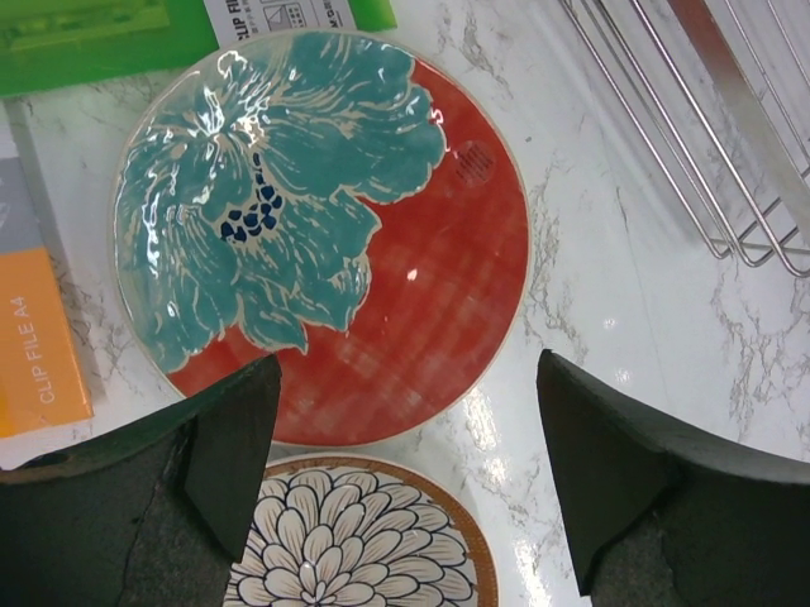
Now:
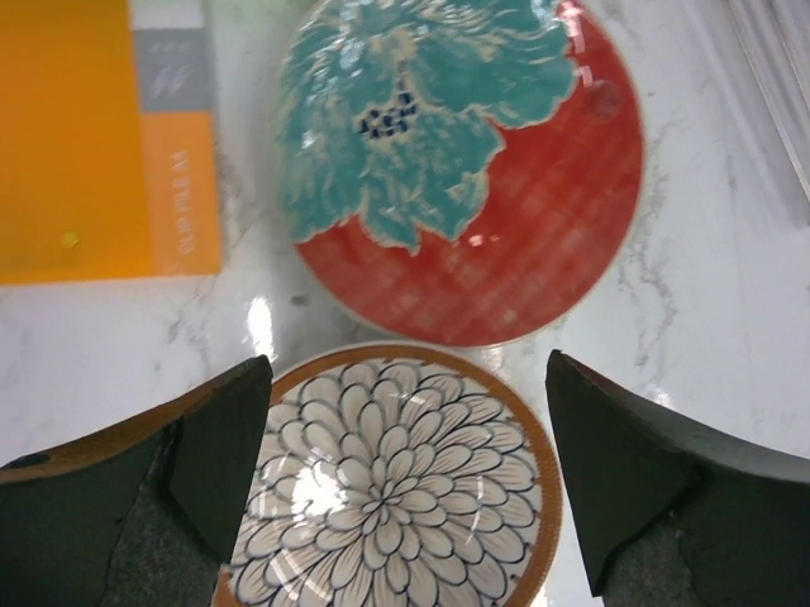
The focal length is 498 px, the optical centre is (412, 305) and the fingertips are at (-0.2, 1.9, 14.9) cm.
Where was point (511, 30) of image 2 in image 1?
[369, 103]
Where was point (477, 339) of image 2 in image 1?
[384, 431]
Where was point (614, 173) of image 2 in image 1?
[499, 234]
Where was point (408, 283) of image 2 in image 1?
[302, 387]
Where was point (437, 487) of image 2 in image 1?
[371, 576]
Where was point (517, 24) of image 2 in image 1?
[373, 96]
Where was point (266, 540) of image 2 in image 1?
out of view
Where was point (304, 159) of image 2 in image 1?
[163, 280]
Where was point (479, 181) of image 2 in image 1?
[361, 264]
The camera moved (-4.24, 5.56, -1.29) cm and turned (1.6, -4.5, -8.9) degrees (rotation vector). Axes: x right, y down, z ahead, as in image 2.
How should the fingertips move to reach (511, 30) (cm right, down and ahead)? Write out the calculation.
Same point in image 1: (369, 103)
Lens distortion: small
Corrected for the turn = (369, 103) rotated by (-1.6, 4.5, 8.9) degrees = (439, 118)
Shift in y = 118 - 30 = 88 px
Pixels from centre = 118 - 305 = -187 px
Depth = (focal length * move down - pixels from centre * move ahead) / shift = (498 * 5.56 - (-187) * (-1.29)) / 88 = (2768.88 - 241.23) / 88 = 2527.65 / 88 = 28.7 cm
Right of the camera: about 5.8 cm
Down from the camera: about -16.0 cm
Offset = (right, down, depth) - fingertips = (5.8, -16.0, 28.7) - (-0.2, 1.9, 14.9) = (6.0, -17.9, 13.8) cm
Would the fingertips close on that exact spot? no
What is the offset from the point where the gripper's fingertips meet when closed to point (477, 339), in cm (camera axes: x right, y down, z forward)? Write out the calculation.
Same point in image 1: (384, 431)
Lens distortion: small
Corrected for the turn = (384, 431) rotated by (-1.6, 4.5, 8.9) degrees = (403, 443)
Shift in y = 443 - 339 = 104 px
Pixels from centre = 443 - 305 = 138 px
Depth = (focal length * move down - pixels from centre * move ahead) / shift = (498 * 5.56 - 138 * (-1.29)) / 104 = (2768.88 - (-178.02)) / 104 = 2946.9 / 104 = 28.3 cm
Right of the camera = (x - centre x) * depth / focal length = (477 - 412) * 28.3 / 498 = 3.7 cm
Down from the camera = (y - centre y) * depth / focal length = (339 - 305) * 28.3 / 498 = 1.9 cm
Offset = (right, down, depth) - fingertips = (3.7, 1.9, 28.3) - (-0.2, 1.9, 14.9) = (3.9, 0.0, 13.4) cm
Would the fingertips close on that exact spot? no
